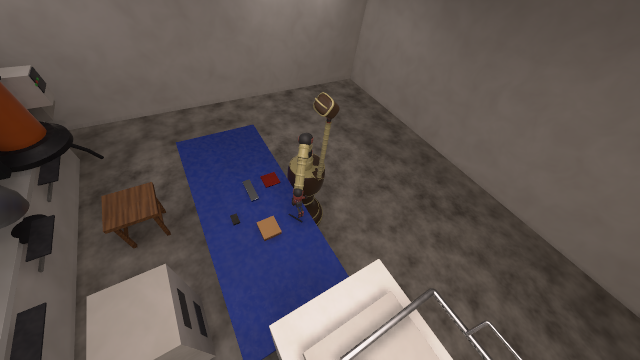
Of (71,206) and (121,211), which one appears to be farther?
(71,206)

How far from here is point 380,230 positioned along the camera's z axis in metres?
3.154

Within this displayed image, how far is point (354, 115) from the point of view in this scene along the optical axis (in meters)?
4.851

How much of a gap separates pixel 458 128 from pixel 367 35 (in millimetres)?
2763

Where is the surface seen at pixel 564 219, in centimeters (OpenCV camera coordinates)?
(324.8, 52.5, 310.4)

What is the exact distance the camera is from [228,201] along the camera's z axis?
2.211 metres

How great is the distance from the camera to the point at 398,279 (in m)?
2.754

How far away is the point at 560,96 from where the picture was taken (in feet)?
9.052

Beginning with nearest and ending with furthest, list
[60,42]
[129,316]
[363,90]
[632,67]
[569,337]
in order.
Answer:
[129,316] < [632,67] < [569,337] < [60,42] < [363,90]

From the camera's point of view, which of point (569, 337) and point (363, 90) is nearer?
point (569, 337)

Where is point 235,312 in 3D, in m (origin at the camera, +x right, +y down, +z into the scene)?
(-0.592, 0.929, 1.638)

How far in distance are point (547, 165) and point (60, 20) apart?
21.002 feet

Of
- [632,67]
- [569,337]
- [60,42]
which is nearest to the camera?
[632,67]

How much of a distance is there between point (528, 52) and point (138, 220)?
4.827m

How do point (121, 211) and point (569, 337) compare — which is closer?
point (121, 211)

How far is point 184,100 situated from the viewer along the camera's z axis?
4232mm

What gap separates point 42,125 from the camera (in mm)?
2427

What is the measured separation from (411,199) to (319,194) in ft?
4.641

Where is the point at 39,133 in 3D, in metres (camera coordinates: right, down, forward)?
(-2.747, -0.455, 2.288)

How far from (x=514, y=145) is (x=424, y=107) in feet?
5.157

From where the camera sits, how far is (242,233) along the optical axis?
6.630 feet

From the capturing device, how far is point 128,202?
7.965 feet

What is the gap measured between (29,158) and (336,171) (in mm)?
3391
